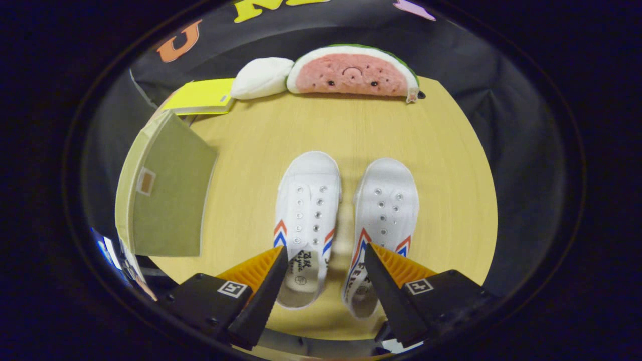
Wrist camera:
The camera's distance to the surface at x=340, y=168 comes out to 248 mm.
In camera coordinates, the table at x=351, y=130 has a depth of 281 mm.
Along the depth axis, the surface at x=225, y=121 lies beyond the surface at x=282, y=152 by 63 mm.
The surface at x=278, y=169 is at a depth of 258 mm.
